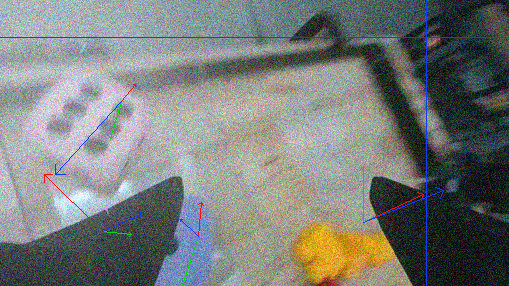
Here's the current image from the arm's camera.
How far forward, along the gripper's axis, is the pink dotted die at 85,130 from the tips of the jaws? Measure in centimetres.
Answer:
About 10.1 cm.
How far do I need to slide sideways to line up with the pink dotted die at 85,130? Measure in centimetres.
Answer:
Should be 14.8 cm to the left.
